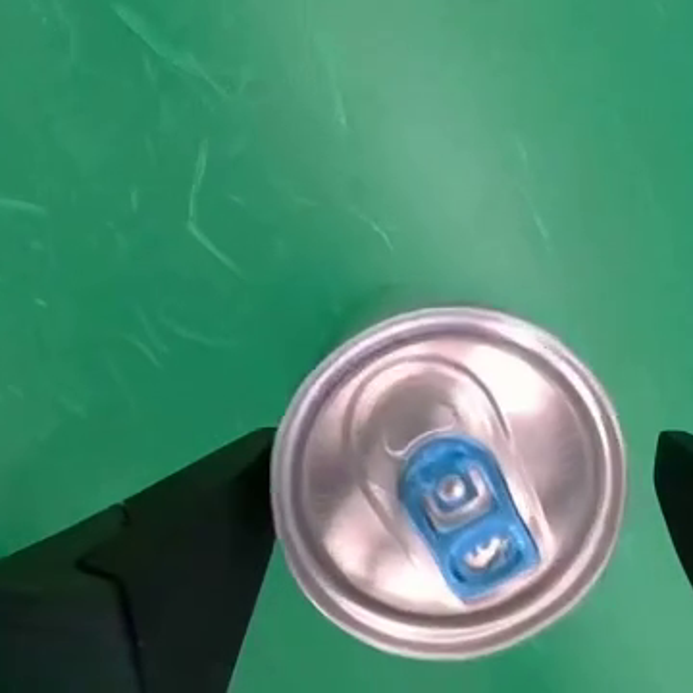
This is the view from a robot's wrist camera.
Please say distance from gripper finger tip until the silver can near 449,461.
2.7 cm
